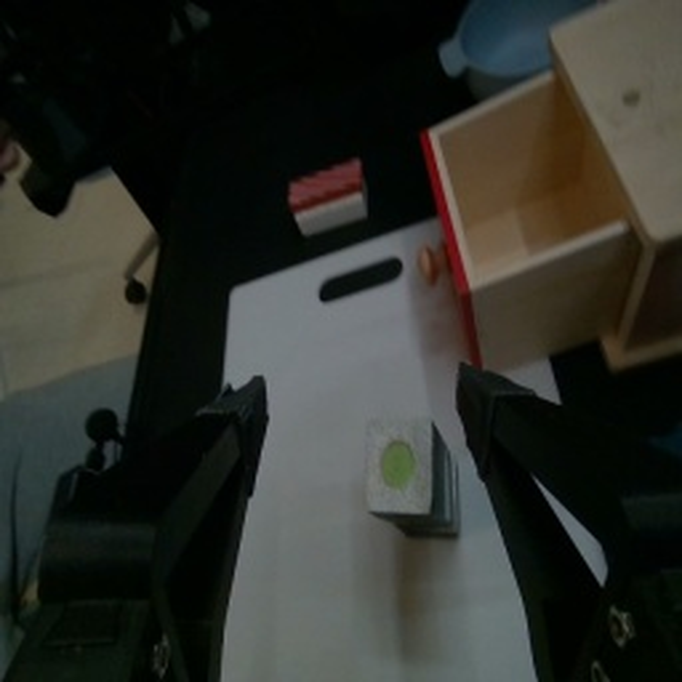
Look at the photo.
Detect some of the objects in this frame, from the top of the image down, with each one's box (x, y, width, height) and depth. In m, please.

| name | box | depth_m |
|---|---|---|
| blue bowl | [440, 0, 157, 99] | 0.393 |
| wooden drawer box | [551, 0, 131, 368] | 0.242 |
| wooden drawer box | [424, 75, 215, 293] | 0.315 |
| red and white block | [288, 160, 80, 77] | 0.386 |
| white cutting board | [221, 221, 314, 461] | 0.274 |
| gray block | [365, 418, 93, 117] | 0.205 |

